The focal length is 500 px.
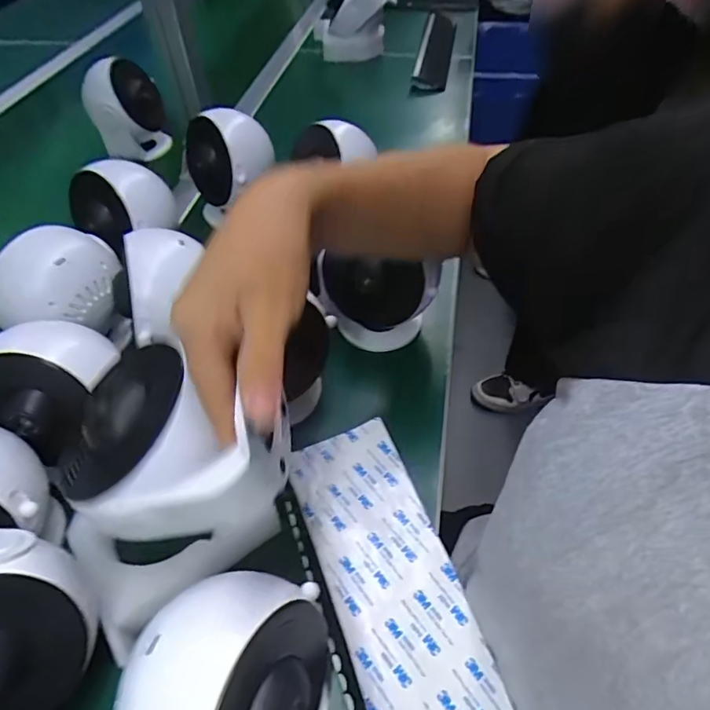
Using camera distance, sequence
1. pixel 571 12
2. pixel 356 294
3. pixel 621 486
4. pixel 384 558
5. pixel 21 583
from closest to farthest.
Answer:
pixel 621 486, pixel 21 583, pixel 384 558, pixel 356 294, pixel 571 12

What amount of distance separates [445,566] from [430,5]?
1430 millimetres

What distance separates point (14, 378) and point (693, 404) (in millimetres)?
394

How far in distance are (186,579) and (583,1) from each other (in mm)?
856

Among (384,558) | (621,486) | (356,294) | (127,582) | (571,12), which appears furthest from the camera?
(571,12)

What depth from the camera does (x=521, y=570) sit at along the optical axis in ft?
0.847

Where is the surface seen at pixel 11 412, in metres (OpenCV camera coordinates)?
(-0.238, 0.040, 0.348)

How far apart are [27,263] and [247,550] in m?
0.294

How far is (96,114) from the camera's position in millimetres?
689

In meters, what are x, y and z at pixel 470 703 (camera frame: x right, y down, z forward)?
(0.072, 0.218, 0.315)

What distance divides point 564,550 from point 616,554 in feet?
0.079

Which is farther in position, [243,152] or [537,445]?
[243,152]

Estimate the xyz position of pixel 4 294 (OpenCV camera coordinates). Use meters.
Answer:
(-0.287, -0.050, 0.411)

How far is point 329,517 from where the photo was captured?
38.3 cm

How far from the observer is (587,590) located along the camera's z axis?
0.229 m

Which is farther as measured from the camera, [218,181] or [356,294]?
[218,181]

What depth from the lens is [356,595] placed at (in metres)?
0.346

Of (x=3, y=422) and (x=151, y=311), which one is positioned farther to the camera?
(x=151, y=311)

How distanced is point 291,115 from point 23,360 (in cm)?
93.3

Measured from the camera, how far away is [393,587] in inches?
13.81

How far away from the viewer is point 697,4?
745 millimetres

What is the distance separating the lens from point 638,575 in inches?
8.40

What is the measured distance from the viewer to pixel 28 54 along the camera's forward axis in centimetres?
122.1
